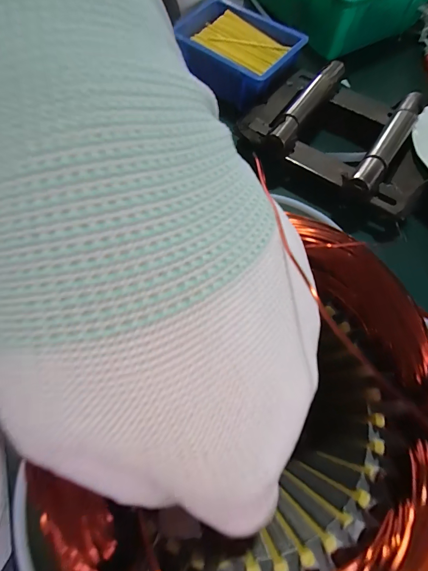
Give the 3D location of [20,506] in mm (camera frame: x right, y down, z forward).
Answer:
(-54, 61, 83)

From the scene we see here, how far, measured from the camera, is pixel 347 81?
0.40 meters

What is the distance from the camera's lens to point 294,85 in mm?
358

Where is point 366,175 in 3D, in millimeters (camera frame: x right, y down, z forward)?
(140, -104, 282)

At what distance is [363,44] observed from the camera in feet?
1.37

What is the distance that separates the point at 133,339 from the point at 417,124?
1.293ft

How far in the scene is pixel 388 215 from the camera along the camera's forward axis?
29.7 centimetres

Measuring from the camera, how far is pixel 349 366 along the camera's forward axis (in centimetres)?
13.5

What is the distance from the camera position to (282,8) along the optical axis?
45.8 centimetres

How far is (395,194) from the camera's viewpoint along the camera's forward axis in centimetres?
30.1

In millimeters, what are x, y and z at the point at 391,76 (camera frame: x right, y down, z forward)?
(240, -288, 413)

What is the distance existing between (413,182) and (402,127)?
0.06 m

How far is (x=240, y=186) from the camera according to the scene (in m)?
0.09

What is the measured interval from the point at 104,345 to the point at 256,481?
0.06 metres

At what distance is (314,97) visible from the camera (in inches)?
12.56
